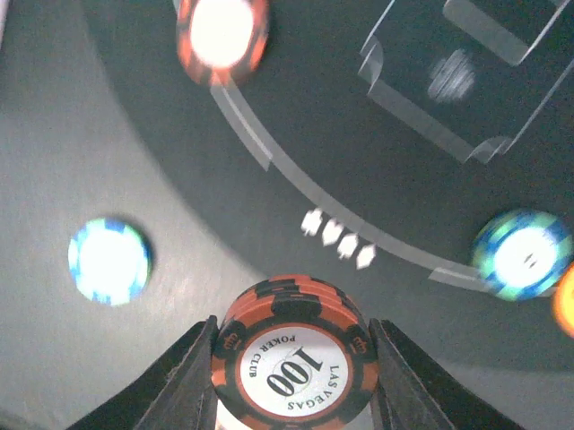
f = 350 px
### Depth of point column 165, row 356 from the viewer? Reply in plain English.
Point column 165, row 356 sits 70 millimetres from the camera.

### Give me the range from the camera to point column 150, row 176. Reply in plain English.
In camera coordinates, point column 150, row 176 has a depth of 172 millimetres.

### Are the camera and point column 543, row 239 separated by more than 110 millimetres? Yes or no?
Yes

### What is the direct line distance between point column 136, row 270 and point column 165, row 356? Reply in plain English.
Point column 136, row 270 and point column 165, row 356 sit about 115 millimetres from each other.

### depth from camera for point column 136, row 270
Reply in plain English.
Relative to the camera, point column 136, row 270 sits at a depth of 174 millimetres.

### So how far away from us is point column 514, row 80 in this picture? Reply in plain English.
In camera coordinates, point column 514, row 80 has a depth of 163 millimetres.

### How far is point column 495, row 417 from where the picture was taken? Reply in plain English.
Looking through the camera, point column 495, row 417 is about 52 millimetres away.

